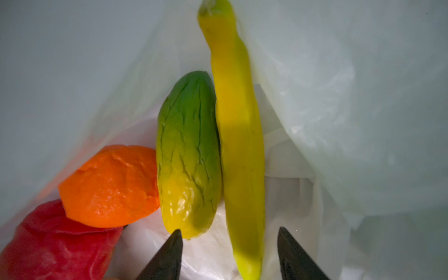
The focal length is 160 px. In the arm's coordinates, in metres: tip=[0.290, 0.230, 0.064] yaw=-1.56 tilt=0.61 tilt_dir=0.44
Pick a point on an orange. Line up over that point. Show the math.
Orange: pixel (109, 194)
Going straight down, the gripper lands at: (232, 225)
Gap right in the image ≈ -0.076 m
Gap up in the image ≈ 0.022 m
Image right, in the arm's axes = (cos(yaw), sin(yaw)) = (cos(-1.56), sin(-1.56)) = (0.011, -1.000)
Image up, in the arm's axes = (-sin(yaw), cos(yaw)) = (1.000, 0.011)
Move = gap right × image right + gap up × image up = -0.076 × (0.011, -1.000) + 0.022 × (1.000, 0.011) = (0.021, 0.076) m
Target = tip + move = (0.290, 0.230) + (0.021, 0.076) = (0.311, 0.306) m
Length of the move = √(0.021² + 0.076²) = 0.079 m
Already lined up (within 0.02 m)? 0.079 ≥ 0.02, so no
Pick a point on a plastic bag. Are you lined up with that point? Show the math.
Plastic bag: pixel (350, 61)
Going straight down, the gripper lands at: (232, 225)
Gap right in the image ≈ 0.090 m
Gap up in the image ≈ 0.117 m
Image right, in the arm's axes = (cos(yaw), sin(yaw)) = (cos(-1.56), sin(-1.56)) = (0.011, -1.000)
Image up, in the arm's axes = (-sin(yaw), cos(yaw)) = (1.000, 0.011)
Move = gap right × image right + gap up × image up = 0.090 × (0.011, -1.000) + 0.117 × (1.000, 0.011) = (0.118, -0.089) m
Target = tip + move = (0.290, 0.230) + (0.118, -0.089) = (0.408, 0.141) m
Length of the move = √(0.118² + (-0.089)²) = 0.148 m
Lined up (within 0.02 m)? 0.148 ≥ 0.02, so no
